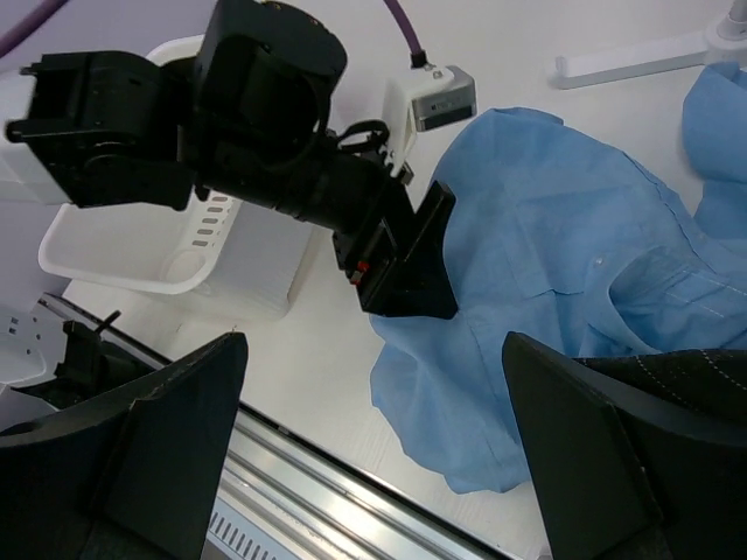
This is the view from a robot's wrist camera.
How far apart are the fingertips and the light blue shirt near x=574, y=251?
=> 27.3 centimetres
